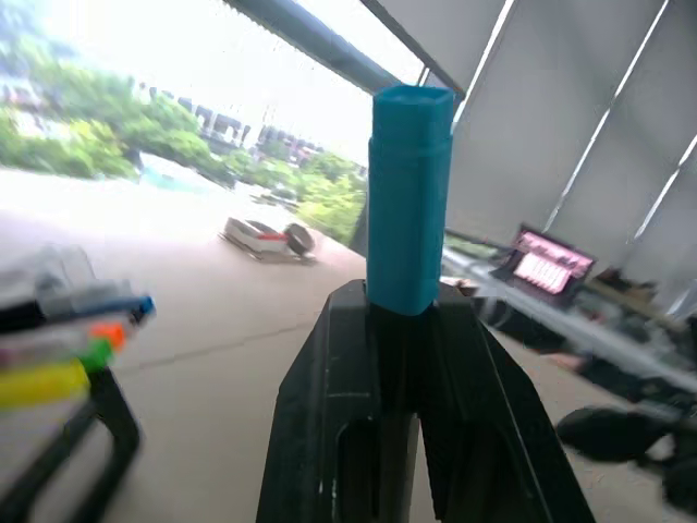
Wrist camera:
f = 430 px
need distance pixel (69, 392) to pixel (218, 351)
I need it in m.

0.209 m.

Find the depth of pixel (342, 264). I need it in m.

0.750 m.

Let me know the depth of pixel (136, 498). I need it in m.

0.193 m.

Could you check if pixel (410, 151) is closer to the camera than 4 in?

Yes.

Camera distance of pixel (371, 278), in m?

0.076 m.

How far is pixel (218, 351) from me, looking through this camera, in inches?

13.2 in.

